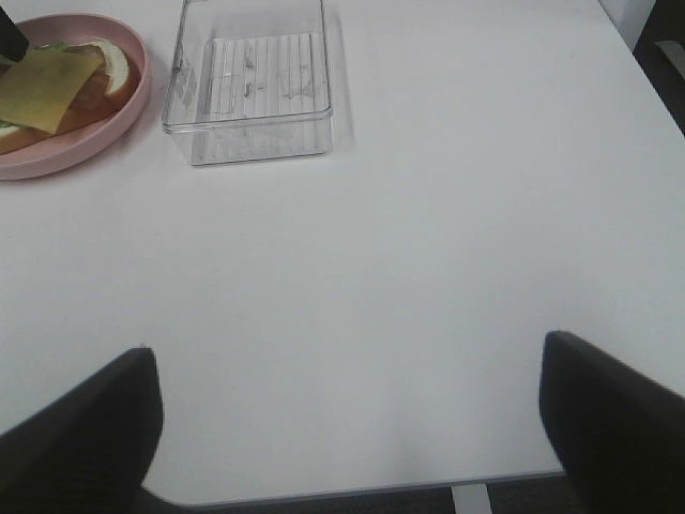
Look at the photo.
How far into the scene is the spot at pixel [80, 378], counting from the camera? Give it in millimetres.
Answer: 349 mm
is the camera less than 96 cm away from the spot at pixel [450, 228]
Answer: Yes
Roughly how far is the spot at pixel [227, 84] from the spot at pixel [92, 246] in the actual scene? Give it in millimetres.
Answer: 199 mm
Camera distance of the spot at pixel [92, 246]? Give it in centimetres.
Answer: 40.8 cm
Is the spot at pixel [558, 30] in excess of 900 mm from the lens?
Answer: No
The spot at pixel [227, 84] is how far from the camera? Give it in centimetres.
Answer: 50.7 cm
